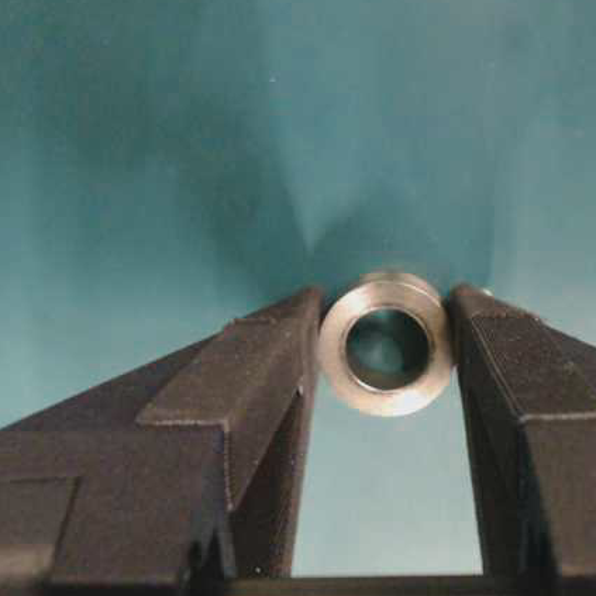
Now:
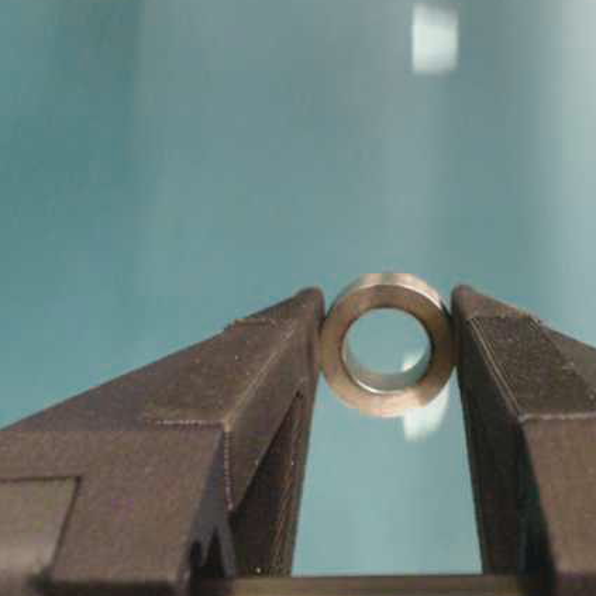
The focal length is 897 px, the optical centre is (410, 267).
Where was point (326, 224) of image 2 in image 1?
[351, 105]
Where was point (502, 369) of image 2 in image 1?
on the gripper
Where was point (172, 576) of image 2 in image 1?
on the gripper
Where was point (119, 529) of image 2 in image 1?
on the gripper
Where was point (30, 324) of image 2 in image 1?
out of view
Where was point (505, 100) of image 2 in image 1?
out of view
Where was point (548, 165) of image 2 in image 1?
out of view
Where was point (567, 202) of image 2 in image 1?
out of view
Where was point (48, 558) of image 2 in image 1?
on the gripper
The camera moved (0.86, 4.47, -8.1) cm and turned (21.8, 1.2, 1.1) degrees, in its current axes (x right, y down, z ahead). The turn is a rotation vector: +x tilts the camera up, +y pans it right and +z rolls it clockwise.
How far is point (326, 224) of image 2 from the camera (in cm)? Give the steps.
In image 1: (351, 105)
Lens distortion: small
Corrected for the turn = (351, 105) rotated by (-21.8, -1.2, -1.1) degrees = (332, 452)
Disparity in y = 452 - 224 = 228 px
Pixels from centre = 452 - 267 = 185 px
Depth = (focal length * move down - pixels from centre * move ahead) / disparity = (897 * 4.47 - 185 * (-8.1)) / 228 = (4009.59 - (-1498.5)) / 228 = 5508.09 / 228 = 24.2 cm
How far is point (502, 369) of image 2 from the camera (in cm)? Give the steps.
In image 1: it moves with the camera, so can't triangulate
Estimated depth ~ 11.5 cm
